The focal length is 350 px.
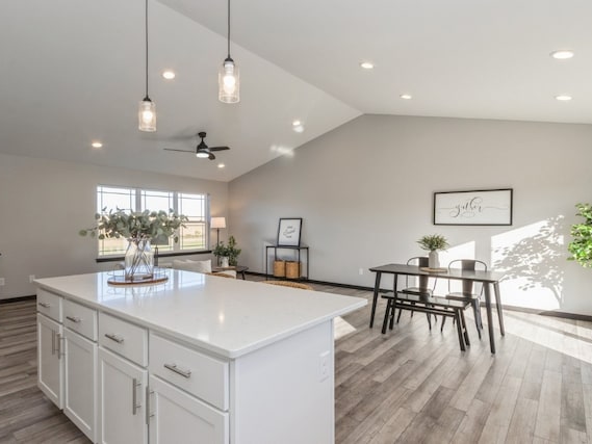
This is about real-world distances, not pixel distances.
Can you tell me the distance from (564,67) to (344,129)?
418cm

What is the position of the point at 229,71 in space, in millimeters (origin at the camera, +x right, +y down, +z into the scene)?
(-392, -887, 2036)

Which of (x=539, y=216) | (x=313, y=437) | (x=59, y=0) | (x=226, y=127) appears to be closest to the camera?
(x=313, y=437)

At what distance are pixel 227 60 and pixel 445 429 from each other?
2.61m

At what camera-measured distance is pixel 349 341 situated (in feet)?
12.4

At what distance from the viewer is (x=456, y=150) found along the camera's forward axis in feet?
18.0

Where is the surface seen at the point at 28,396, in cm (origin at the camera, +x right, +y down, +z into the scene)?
(-198, 129, 254)

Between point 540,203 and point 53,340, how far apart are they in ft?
18.6

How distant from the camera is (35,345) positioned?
355 cm

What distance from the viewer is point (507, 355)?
11.2ft

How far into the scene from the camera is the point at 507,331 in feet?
13.6

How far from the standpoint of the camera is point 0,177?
5293 millimetres

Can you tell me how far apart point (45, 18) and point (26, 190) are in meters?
3.62

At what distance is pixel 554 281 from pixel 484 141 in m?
2.17

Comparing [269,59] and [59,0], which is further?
[269,59]

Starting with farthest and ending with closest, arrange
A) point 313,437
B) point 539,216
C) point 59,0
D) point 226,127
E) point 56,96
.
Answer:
point 226,127 > point 539,216 > point 56,96 > point 59,0 > point 313,437

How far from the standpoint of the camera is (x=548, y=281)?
4802 mm

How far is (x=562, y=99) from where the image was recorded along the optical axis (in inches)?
141

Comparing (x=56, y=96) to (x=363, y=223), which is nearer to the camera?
(x=56, y=96)

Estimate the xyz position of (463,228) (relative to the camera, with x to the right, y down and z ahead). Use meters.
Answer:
(2.61, 0.10, 5.45)

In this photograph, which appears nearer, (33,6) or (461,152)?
(33,6)

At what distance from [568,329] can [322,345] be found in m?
4.17

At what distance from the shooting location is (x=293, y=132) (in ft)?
21.9
